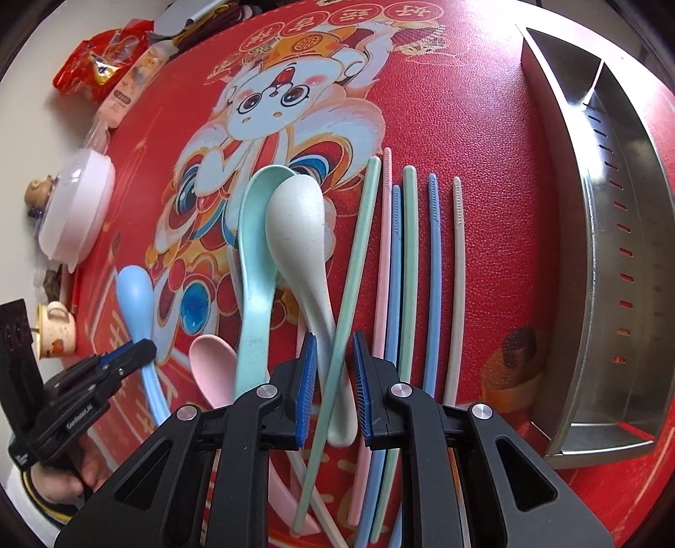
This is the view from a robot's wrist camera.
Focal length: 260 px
Checking the teal spoon seen at (257, 236) against the white spoon seen at (295, 228), the one with less depth is the white spoon.
For the spot at (365, 103) versus the mint green chopstick seen at (359, 245), the deeper object is the spot at (365, 103).
The camera is separated from the pink spoon seen at (211, 358) by 0.137 m.
The Euclidean distance from the teal spoon seen at (257, 236) to the mint green chopstick seen at (359, 245) measures 0.057 m.
The spot at (395, 377) appears at a camera distance of 0.086 m.
The camera's distance to the spot at (203, 82) comes out to 0.259 m.
Comparing the spot at (473, 262) and the spot at (223, 255), the more distant object is the spot at (223, 255).
Behind the spot at (410, 406), at a greater camera distance, sits the spot at (323, 120), by 0.095 m.
